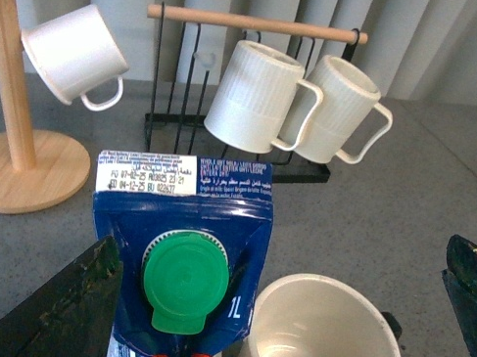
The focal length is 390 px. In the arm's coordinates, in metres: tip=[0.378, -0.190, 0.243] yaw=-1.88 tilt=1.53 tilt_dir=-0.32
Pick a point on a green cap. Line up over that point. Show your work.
Green cap: at (185, 268)
Spot straight below the gripper: (231, 354)
Offset right in the picture ~ -0.021 m
Offset up in the picture ~ 0.019 m
Picture right, in the arm's axes = (cos(yaw), sin(yaw)) = (cos(-1.88), sin(-1.88)) = (-0.304, -0.953)
Picture up, in the arm's axes = (-sin(yaw), cos(yaw)) = (0.953, -0.304)
Move = offset right * picture right + offset up * picture up = -0.021 * (-0.304, -0.953) + 0.019 * (0.953, -0.304) = (0.024, 0.014) m
Target = tip + move = (0.378, -0.190) + (0.024, 0.014) = (0.402, -0.176) m
Distance to move = sqrt(0.024**2 + 0.014**2) = 0.028 m
Lined up before moving (within 0.02 m)? 0.028 >= 0.02, so no
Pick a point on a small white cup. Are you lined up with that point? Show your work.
Small white cup: at (262, 79)
Spot straight below the gripper: (231, 354)
Offset right in the picture ~ 0.025 m
Offset up in the picture ~ 0.283 m
Picture right, in the arm's axes = (cos(yaw), sin(yaw)) = (cos(-1.88), sin(-1.88)) = (-0.304, -0.953)
Picture up, in the arm's axes = (-sin(yaw), cos(yaw)) = (0.953, -0.304)
Move = offset right * picture right + offset up * picture up = 0.025 * (-0.304, -0.953) + 0.283 * (0.953, -0.304) = (0.262, -0.110) m
Target = tip + move = (0.378, -0.190) + (0.262, -0.110) = (0.640, -0.300) m
Distance to move = sqrt(0.262**2 + (-0.110)**2) = 0.284 m
Lined up (within 0.02 m)? 0.284 >= 0.02, so no
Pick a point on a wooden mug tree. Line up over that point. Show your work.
Wooden mug tree: at (20, 170)
Spot straight below the gripper: (231, 354)
Offset right in the picture ~ -0.191 m
Offset up in the picture ~ 0.249 m
Picture right, in the arm's axes = (cos(yaw), sin(yaw)) = (cos(-1.88), sin(-1.88)) = (-0.304, -0.953)
Picture up, in the arm's axes = (-sin(yaw), cos(yaw)) = (0.953, -0.304)
Move = offset right * picture right + offset up * picture up = -0.191 * (-0.304, -0.953) + 0.249 * (0.953, -0.304) = (0.295, 0.106) m
Target = tip + move = (0.378, -0.190) + (0.295, 0.106) = (0.673, -0.084) m
Distance to move = sqrt(0.295**2 + 0.106**2) = 0.313 m
Lined up before moving (within 0.02 m)? 0.313 >= 0.02, so no
